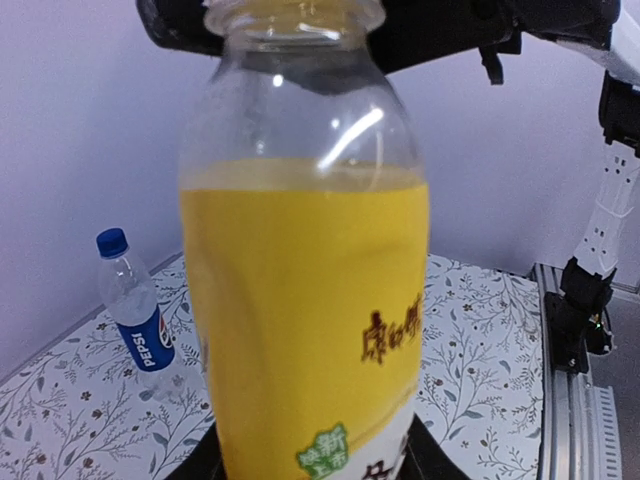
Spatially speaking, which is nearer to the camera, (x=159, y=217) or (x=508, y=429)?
(x=508, y=429)

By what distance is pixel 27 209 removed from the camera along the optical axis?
0.39 meters

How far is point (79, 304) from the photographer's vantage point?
506 millimetres

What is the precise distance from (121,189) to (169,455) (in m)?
0.45

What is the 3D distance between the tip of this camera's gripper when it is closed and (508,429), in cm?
39.3

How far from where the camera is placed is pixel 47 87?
0.37 meters

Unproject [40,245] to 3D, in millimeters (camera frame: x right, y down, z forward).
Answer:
(-439, 15, 420)

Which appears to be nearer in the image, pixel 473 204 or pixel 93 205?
pixel 93 205

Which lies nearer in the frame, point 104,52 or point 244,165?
point 244,165

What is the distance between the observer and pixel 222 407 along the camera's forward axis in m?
0.05

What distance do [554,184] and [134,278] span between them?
0.74 meters

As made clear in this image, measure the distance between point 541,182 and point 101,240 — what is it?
74.1 cm

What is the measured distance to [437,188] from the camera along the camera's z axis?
692mm

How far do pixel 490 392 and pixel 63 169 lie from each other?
0.72m

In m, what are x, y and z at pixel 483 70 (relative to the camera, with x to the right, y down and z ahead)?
(0.316, -0.312, 0.541)

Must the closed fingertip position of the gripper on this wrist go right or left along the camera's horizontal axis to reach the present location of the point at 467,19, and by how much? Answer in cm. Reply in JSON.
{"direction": "right", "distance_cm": 4.4}

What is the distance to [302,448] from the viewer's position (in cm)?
4.5

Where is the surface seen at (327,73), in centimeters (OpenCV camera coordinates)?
(0.2, -2.5, 4.9)

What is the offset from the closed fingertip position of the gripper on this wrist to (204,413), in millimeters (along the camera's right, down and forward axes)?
(-140, 170, 278)

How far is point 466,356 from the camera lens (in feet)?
1.48

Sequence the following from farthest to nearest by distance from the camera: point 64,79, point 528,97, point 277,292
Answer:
point 528,97
point 64,79
point 277,292

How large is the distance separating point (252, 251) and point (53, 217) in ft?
1.88

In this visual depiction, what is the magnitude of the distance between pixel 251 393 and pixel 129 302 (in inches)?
12.48

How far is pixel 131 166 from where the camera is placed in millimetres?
560

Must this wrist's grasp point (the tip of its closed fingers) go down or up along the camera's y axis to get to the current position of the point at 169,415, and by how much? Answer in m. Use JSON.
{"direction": "down", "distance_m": 0.175}

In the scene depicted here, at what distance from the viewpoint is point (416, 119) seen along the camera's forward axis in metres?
0.64

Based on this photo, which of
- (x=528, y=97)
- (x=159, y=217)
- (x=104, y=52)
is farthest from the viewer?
(x=159, y=217)
